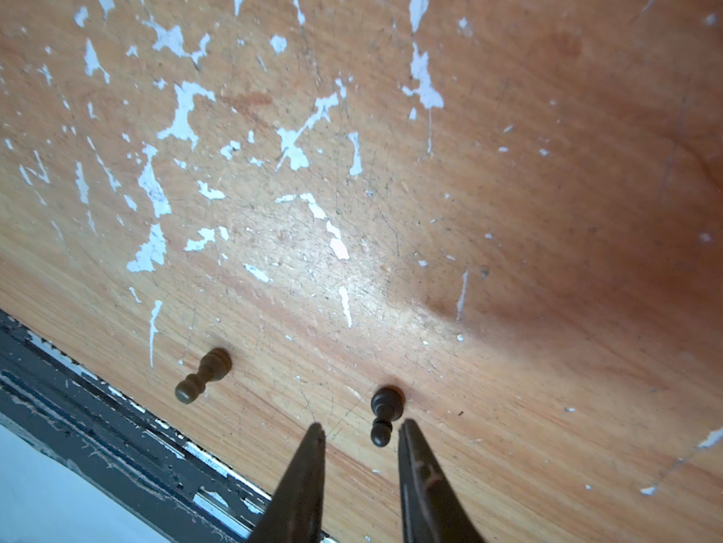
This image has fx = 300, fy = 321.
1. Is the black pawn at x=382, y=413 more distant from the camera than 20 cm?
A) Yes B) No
B) No
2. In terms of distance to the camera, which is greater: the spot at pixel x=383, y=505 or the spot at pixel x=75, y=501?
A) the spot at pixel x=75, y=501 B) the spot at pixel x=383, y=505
A) the spot at pixel x=75, y=501
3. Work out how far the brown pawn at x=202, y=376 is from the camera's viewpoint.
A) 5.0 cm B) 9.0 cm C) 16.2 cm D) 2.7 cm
C) 16.2 cm
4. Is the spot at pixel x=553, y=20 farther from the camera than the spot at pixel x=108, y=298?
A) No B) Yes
A) No
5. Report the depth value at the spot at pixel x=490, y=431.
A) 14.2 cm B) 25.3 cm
A) 14.2 cm
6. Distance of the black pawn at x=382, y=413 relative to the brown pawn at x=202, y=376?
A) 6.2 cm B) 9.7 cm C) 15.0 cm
B) 9.7 cm
